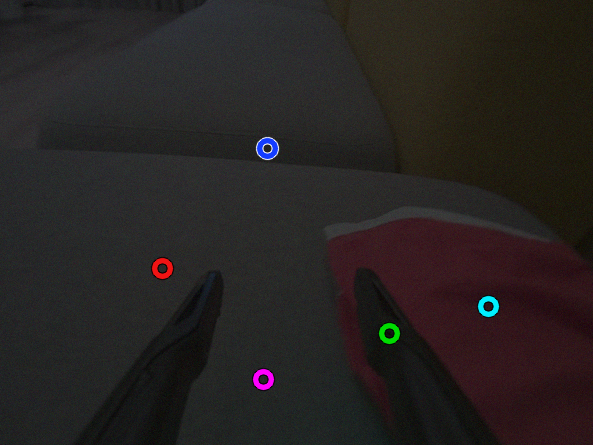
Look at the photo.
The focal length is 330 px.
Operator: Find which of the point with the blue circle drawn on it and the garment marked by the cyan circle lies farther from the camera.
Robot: the point with the blue circle drawn on it
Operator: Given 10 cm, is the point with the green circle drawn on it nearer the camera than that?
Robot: yes
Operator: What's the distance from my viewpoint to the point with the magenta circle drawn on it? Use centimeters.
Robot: around 15.2 cm
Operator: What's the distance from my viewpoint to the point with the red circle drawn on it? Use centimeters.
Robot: around 19.7 cm
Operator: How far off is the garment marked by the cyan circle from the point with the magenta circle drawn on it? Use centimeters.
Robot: around 11.3 cm
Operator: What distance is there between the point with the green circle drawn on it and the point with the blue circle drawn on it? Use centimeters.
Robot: around 42.1 cm
